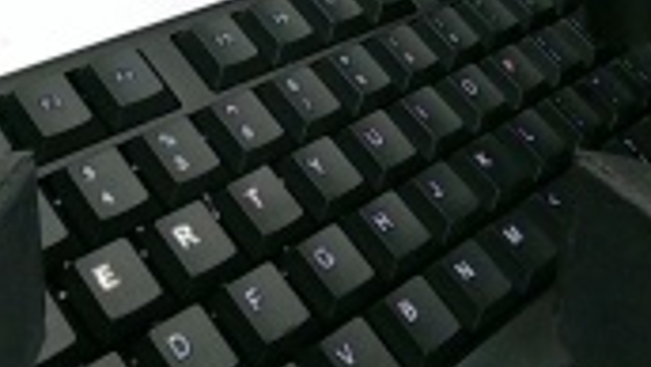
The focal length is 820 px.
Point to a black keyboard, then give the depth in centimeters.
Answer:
(251, 164), 18.5 centimeters

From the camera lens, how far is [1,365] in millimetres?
87

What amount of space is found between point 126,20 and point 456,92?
0.09 meters

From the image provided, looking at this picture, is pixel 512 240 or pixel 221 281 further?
pixel 512 240

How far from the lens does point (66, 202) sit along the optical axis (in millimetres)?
162

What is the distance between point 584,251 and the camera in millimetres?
99

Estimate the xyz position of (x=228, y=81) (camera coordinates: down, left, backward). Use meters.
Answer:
(-0.025, 0.023, -0.195)

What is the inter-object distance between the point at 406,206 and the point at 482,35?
0.223ft

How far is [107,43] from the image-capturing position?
0.19 m

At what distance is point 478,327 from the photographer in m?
0.18

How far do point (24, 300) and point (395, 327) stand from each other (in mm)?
96

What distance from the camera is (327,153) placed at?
19.1 cm

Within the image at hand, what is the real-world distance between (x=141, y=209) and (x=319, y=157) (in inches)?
1.76

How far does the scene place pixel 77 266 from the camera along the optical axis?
0.500 feet

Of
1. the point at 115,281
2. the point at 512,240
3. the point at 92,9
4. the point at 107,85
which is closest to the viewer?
the point at 115,281

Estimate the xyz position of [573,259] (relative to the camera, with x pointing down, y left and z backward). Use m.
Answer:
(0.009, -0.029, -0.102)

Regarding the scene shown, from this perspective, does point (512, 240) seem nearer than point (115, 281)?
No

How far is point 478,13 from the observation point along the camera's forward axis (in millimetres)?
243
